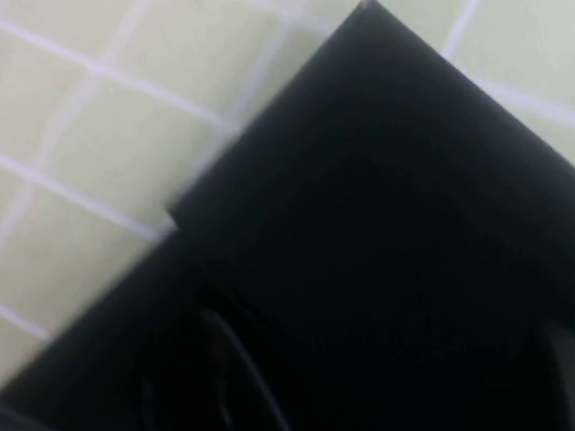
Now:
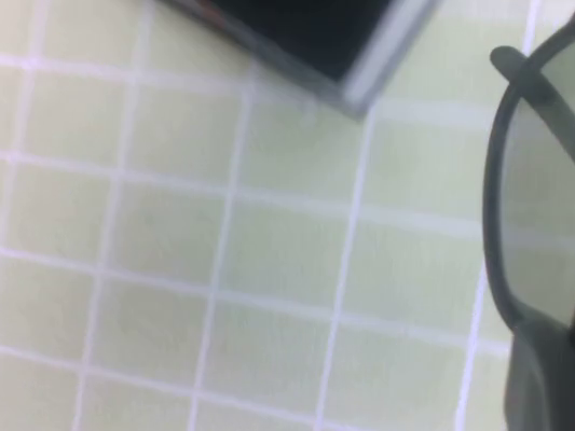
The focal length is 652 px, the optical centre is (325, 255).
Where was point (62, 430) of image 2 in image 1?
out of view
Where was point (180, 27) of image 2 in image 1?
out of view
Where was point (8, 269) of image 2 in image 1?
out of view
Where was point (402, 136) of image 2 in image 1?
out of view
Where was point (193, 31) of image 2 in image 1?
out of view
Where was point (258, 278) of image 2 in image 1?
out of view
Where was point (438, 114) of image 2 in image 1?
out of view
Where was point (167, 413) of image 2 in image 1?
out of view
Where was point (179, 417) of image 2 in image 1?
out of view
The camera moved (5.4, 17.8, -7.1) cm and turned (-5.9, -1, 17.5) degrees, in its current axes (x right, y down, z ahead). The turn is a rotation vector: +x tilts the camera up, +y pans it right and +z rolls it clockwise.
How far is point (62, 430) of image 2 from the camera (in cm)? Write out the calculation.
Same point in image 1: out of view, so can't triangulate
Estimated depth ≈ 27.1 cm
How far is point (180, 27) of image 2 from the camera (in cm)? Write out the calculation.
Same point in image 1: out of view, so can't triangulate
Estimated depth ≈ 26.6 cm
